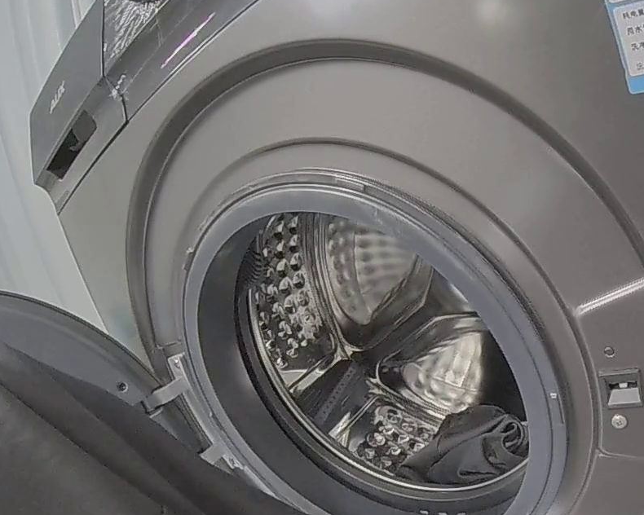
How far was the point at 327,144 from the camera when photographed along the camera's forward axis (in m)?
0.242

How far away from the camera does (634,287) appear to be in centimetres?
15.3

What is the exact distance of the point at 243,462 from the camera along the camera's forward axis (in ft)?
1.332

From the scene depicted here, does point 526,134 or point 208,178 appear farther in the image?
point 208,178

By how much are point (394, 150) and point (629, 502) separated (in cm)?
24.3

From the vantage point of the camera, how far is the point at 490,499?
11.72 inches

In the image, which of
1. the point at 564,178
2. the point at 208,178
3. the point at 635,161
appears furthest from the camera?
the point at 208,178

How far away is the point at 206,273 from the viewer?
0.330 meters

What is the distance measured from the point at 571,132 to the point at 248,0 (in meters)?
0.185

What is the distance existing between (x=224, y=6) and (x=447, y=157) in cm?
15.8

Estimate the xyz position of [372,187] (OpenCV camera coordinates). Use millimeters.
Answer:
(25, -36, 222)

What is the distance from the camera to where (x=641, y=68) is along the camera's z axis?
0.130 meters

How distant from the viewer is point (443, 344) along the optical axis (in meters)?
0.571

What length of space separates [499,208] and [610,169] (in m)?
0.056

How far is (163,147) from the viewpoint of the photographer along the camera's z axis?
31.8cm

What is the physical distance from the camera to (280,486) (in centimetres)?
38.5

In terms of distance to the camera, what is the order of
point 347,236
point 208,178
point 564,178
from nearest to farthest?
point 564,178
point 208,178
point 347,236

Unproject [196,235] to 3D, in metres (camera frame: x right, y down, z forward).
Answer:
(-0.092, -0.017, 0.324)

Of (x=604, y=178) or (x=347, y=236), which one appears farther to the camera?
(x=347, y=236)

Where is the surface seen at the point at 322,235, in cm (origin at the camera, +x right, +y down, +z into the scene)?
(0.0, -3.2, 63.2)

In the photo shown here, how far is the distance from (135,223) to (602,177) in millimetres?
345

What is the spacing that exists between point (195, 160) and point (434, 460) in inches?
14.01

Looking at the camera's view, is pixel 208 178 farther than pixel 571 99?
Yes
